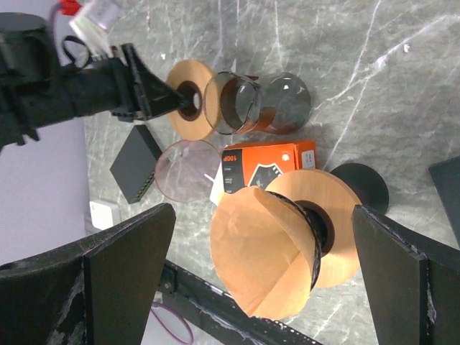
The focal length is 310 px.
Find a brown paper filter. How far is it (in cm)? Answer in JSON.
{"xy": [192, 118], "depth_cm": 47.0}
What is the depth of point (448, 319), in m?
0.068
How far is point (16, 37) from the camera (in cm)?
30.1
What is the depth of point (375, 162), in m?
0.404
